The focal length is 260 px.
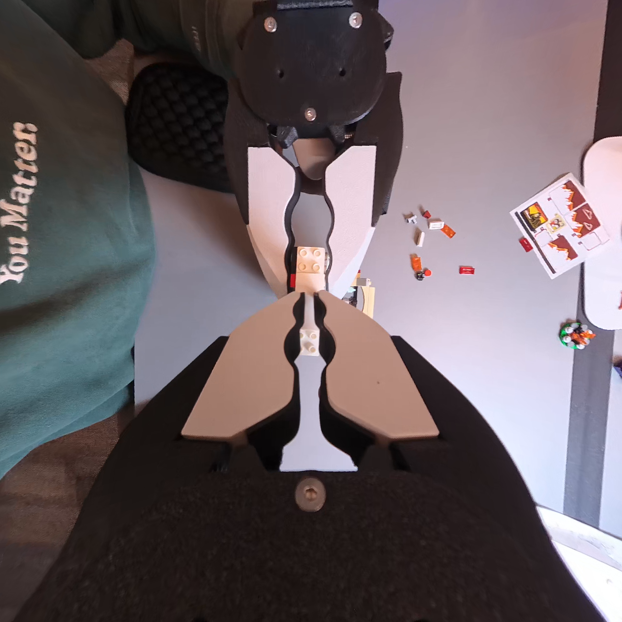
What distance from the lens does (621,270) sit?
1.032 feet

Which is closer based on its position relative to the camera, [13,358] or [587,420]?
[13,358]

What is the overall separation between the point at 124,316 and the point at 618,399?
606mm

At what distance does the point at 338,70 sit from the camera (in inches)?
4.98

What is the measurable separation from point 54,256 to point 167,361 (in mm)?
165

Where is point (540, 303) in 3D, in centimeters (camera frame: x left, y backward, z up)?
(-28.5, -32.4, 0.9)

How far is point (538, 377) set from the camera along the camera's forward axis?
0.329 meters

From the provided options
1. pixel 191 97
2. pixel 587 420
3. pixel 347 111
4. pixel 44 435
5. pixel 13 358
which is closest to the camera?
pixel 347 111

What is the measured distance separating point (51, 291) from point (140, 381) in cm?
16.0

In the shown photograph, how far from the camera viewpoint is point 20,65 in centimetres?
20.5

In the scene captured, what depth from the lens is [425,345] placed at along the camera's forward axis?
33.2cm

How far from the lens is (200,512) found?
0.047 meters

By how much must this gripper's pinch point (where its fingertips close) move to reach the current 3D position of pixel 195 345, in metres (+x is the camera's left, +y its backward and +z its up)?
(0.151, -0.197, -0.054)

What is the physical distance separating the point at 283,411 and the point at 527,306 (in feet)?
1.241

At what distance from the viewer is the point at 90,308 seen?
0.253 m

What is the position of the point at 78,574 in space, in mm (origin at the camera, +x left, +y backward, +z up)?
(37, -42, -42)

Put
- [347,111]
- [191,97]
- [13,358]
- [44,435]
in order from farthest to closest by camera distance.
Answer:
[191,97], [44,435], [13,358], [347,111]

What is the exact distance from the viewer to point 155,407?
70mm

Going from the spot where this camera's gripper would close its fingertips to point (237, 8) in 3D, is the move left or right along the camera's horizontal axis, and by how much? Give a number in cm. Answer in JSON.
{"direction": "left", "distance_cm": 5.5}

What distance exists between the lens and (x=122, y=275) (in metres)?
0.283

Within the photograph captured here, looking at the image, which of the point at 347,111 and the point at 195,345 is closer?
the point at 347,111

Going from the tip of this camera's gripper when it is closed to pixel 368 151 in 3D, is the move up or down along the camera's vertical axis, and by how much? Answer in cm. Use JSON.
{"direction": "up", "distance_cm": 7.5}

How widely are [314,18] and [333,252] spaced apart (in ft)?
0.354

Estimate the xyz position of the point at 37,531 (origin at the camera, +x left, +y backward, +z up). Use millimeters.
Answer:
(1256, -1199, -1012)

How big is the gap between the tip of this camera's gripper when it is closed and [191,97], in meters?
0.320

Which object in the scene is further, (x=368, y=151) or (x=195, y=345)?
(x=195, y=345)

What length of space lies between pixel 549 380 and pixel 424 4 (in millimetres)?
480
